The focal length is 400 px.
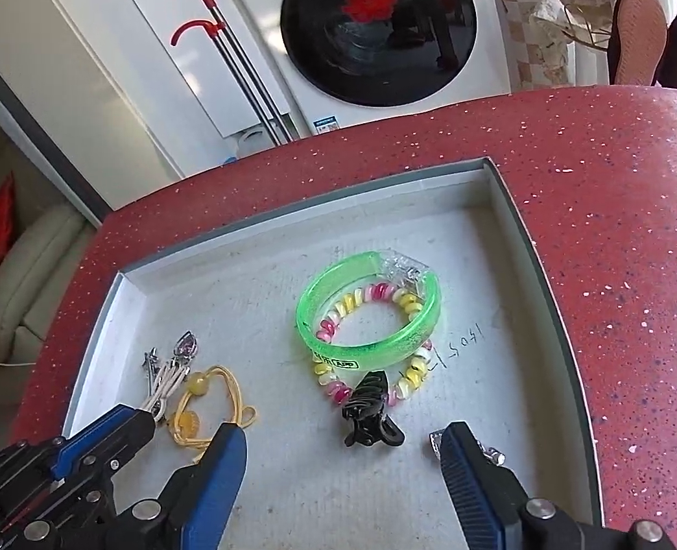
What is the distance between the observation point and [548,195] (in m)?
0.233

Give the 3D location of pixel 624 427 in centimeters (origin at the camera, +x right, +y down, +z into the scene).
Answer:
(12.7, 6.2, 13.3)

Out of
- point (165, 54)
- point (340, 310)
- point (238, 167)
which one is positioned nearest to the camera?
point (340, 310)

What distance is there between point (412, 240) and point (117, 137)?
877 millimetres

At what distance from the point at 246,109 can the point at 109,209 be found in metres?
0.492

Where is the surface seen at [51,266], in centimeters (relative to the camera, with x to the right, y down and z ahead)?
(-77.4, -5.1, 87.9)

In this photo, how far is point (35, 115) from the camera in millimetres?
728

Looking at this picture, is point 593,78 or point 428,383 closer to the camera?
point 428,383

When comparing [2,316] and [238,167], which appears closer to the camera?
[238,167]

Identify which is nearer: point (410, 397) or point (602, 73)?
point (410, 397)

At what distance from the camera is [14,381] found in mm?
875

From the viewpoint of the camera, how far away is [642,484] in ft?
0.373

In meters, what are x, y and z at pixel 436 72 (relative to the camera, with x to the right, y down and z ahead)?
(0.259, -0.557, 0.965)

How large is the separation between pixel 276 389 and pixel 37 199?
4.528 ft

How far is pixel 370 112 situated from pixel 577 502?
3.686ft

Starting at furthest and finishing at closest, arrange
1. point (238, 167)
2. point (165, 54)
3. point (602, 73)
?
1. point (165, 54)
2. point (602, 73)
3. point (238, 167)

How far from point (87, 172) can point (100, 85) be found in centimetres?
27.0

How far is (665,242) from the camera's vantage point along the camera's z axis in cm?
17.9

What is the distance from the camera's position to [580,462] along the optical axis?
0.114 metres

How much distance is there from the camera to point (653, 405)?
13.2 cm

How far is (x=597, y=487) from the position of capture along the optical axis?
9.7 centimetres

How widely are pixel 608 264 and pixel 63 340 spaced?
18.58 inches

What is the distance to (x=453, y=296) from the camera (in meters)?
0.205
